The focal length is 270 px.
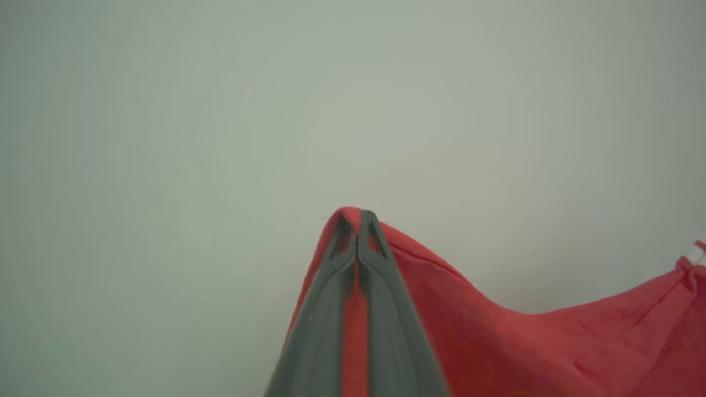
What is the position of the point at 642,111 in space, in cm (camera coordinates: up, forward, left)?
(12.5, 40.4, -45.7)

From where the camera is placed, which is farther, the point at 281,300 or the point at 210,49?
the point at 281,300

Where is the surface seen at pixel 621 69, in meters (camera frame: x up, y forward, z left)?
(0.185, 0.390, -0.410)

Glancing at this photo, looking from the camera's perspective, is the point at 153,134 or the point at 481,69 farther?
the point at 481,69

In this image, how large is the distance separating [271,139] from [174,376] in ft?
0.846

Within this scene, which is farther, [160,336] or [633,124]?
[633,124]

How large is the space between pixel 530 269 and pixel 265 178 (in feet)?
0.968

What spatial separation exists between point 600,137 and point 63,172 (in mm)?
619

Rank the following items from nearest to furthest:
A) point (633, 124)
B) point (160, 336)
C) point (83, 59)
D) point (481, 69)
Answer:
point (83, 59) < point (160, 336) < point (481, 69) < point (633, 124)

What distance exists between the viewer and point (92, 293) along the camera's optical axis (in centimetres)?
24.3

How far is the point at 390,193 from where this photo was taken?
263 millimetres

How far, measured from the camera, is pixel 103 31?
21.5 cm

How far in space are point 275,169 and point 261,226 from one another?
0.182ft

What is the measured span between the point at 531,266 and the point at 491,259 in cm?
5.0

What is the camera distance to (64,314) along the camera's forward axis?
0.242 metres

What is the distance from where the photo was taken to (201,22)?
0.738ft

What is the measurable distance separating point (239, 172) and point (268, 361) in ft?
0.636

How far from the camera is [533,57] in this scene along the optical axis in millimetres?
348

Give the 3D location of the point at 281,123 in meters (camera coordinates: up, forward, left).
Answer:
(0.061, 0.243, 0.064)

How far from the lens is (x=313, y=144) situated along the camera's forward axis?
0.248 meters

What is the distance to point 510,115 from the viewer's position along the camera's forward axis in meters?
0.294

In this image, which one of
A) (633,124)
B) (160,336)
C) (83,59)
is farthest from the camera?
(633,124)

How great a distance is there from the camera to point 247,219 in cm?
25.0
